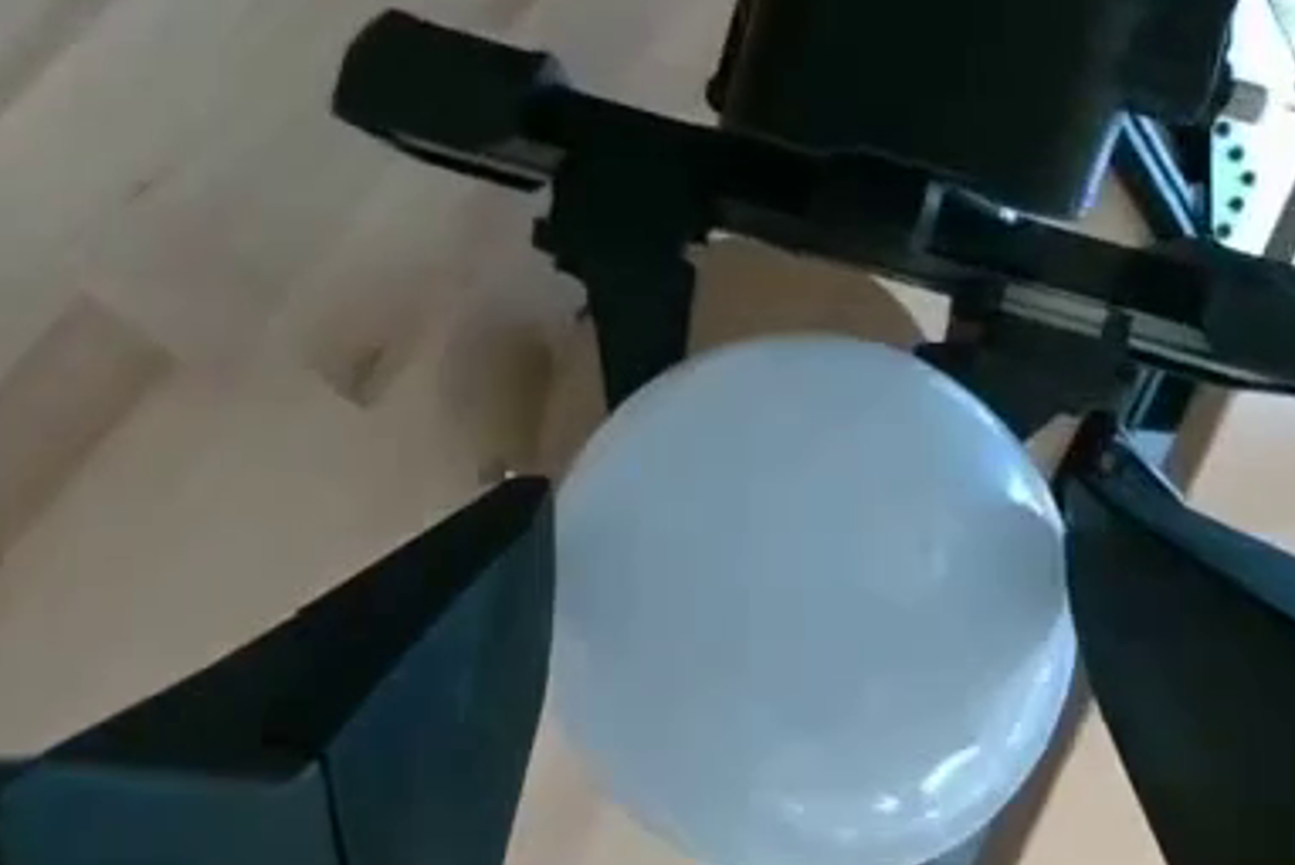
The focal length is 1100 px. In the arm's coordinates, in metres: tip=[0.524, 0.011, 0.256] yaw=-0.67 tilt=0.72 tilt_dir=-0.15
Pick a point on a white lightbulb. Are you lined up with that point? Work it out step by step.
White lightbulb: at (815, 605)
Going straight down, the gripper lands at: (821, 519)
Offset right in the image ≈ -0.004 m
Offset up in the image ≈ -0.008 m
Image right, in the arm's axes = (cos(yaw), sin(yaw)) = (cos(-0.67), sin(-0.67)) = (0.784, -0.621)
Image up, in the arm's axes = (-sin(yaw), cos(yaw)) = (0.621, 0.784)
Move = offset right · image right + offset up · image up = -0.004 · (0.784, -0.621) + (-0.008) · (0.621, 0.784) = (-0.008, -0.004) m
New position = tip + move = (0.524, 0.011) + (-0.008, -0.004) = (0.516, 0.007) m
Distance to move = √((-0.008)² + (-0.004)²) = 0.009 m
Lined up (within 0.02 m)? 0.009 < 0.02, so yes
